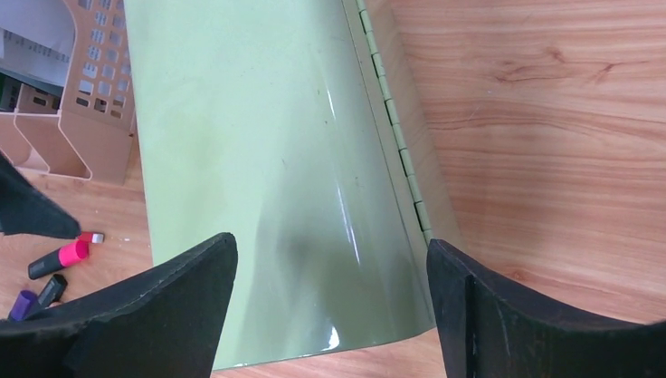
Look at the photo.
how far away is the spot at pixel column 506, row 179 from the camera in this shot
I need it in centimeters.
31 centimeters
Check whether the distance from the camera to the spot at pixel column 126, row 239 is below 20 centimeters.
no
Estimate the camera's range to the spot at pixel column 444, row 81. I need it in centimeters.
35 centimeters
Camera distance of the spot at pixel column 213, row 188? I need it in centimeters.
20 centimeters
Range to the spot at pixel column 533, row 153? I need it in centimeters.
31 centimeters
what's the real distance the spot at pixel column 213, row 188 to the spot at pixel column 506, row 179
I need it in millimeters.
233 millimeters
